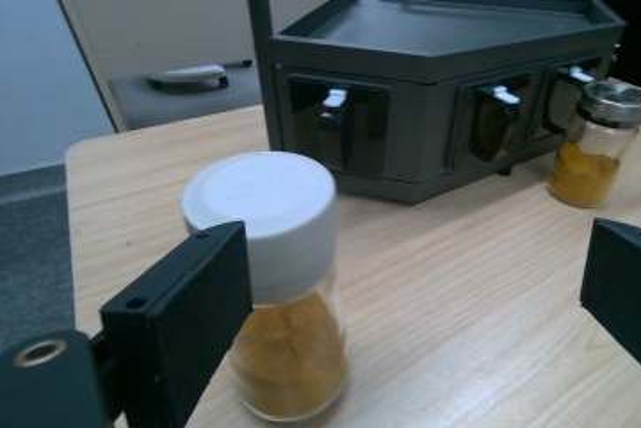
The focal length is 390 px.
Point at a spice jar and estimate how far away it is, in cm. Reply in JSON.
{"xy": [608, 120], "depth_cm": 32.9}
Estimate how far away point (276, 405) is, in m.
0.198
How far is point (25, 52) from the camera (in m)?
1.323
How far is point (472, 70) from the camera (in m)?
0.310
